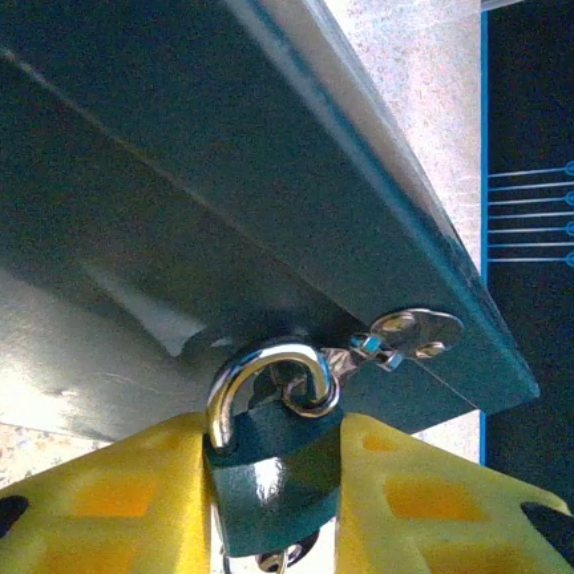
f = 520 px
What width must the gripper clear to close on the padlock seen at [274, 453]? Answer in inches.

0.8 in

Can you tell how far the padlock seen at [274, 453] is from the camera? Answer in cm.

7.9 cm

